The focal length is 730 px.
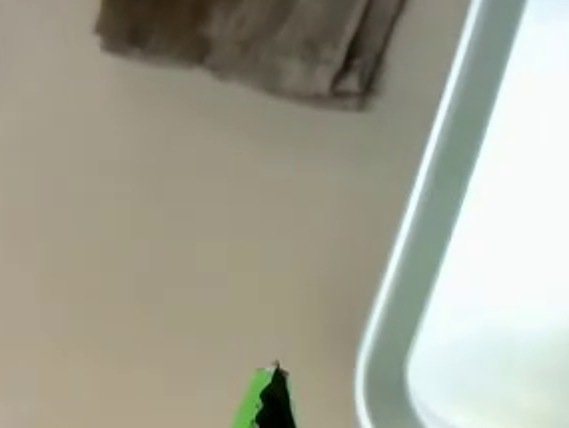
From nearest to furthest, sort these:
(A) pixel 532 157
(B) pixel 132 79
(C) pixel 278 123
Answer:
(A) pixel 532 157 < (C) pixel 278 123 < (B) pixel 132 79

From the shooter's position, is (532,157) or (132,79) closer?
(532,157)

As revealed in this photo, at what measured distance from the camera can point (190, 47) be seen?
337mm

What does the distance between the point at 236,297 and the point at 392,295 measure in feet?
0.295

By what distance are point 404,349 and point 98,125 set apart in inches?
7.90

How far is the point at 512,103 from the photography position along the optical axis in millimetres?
291

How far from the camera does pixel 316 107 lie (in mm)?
330

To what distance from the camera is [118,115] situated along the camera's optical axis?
379 millimetres

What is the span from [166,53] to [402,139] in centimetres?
12.2

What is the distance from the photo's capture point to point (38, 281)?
16.04 inches

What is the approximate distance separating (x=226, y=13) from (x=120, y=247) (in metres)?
0.135

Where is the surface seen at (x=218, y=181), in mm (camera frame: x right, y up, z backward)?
(-32, 16, -353)

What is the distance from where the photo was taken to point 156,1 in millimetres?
349

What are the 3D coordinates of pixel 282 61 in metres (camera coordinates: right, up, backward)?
(-0.001, 0.066, -0.313)

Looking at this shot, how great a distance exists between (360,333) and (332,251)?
0.039 metres

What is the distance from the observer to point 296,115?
334 mm

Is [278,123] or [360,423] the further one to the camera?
[278,123]

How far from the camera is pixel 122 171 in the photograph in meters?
0.379

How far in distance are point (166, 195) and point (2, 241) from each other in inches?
4.97

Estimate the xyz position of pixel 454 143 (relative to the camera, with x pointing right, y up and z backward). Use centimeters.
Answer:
(6.8, 2.8, -28.5)

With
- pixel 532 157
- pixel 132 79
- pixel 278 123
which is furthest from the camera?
pixel 132 79

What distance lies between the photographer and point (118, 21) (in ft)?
1.176

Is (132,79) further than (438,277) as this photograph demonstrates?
Yes
